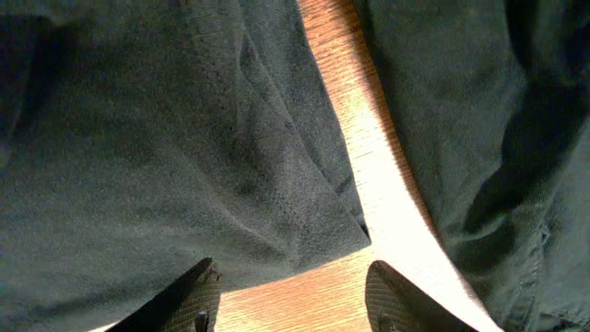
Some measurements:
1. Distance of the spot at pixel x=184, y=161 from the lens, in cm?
12.7 cm.
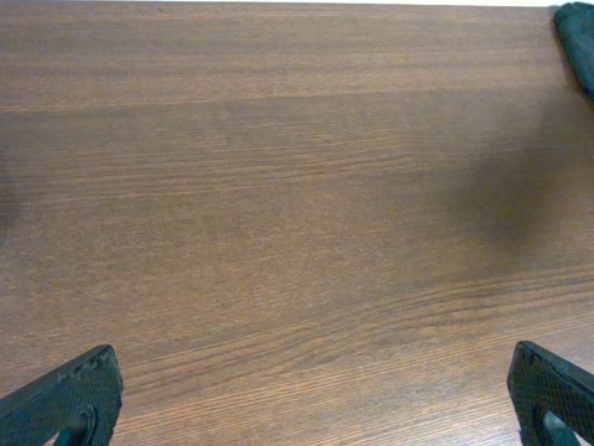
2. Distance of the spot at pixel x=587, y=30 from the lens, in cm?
55.5 cm.
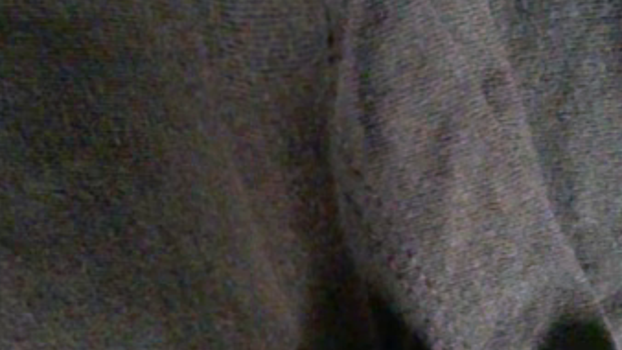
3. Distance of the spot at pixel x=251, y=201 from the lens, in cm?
9.0 cm.
